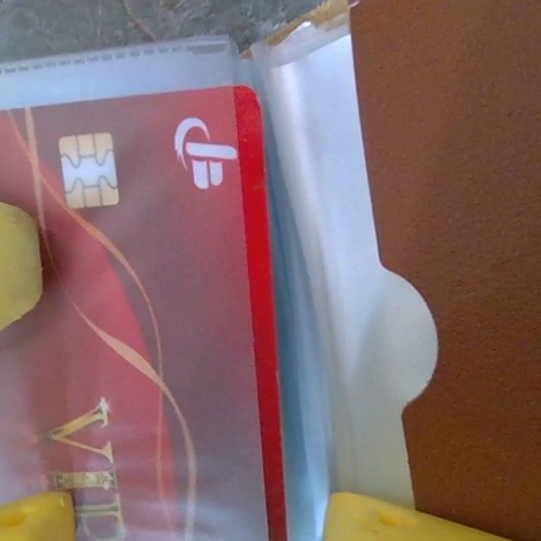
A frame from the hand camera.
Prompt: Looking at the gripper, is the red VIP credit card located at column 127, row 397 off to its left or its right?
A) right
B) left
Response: B

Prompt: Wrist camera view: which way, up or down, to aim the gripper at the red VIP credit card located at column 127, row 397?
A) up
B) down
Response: A

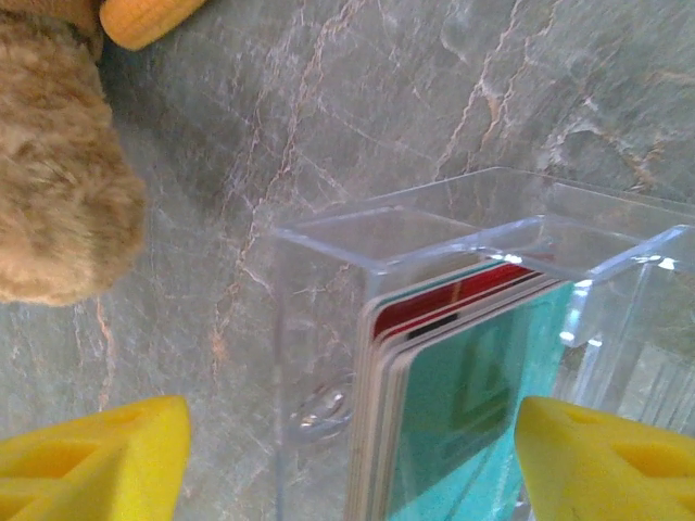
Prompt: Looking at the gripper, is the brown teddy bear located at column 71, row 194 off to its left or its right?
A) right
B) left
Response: B

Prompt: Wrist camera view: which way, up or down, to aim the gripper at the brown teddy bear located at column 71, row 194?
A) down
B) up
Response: B

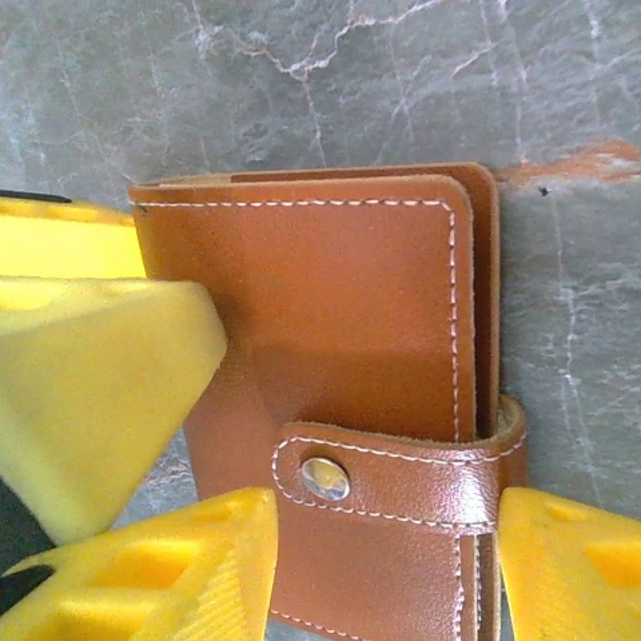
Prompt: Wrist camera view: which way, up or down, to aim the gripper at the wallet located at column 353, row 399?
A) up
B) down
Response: A

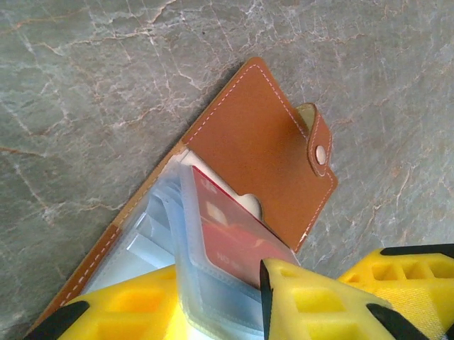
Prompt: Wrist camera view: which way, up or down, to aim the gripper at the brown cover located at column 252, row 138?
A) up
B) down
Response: A

